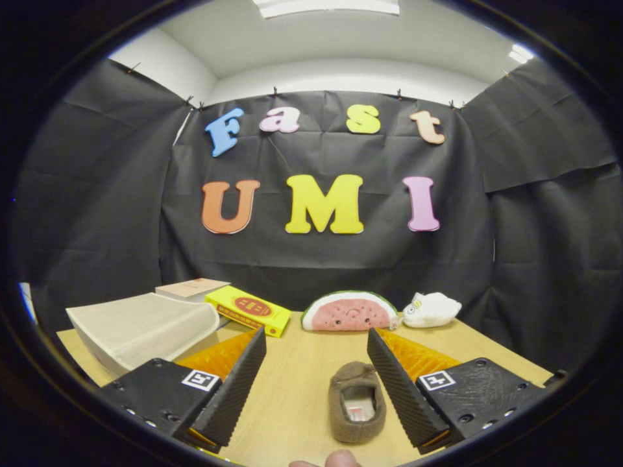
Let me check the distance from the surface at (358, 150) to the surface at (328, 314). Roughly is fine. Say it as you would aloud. eighty-eight centimetres
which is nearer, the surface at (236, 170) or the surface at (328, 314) the surface at (328, 314)
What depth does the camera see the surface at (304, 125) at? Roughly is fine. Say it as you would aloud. one hundred one centimetres
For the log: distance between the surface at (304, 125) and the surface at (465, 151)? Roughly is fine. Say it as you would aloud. ninety-three centimetres
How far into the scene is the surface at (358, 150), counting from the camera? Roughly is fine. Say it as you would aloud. ninety-seven centimetres
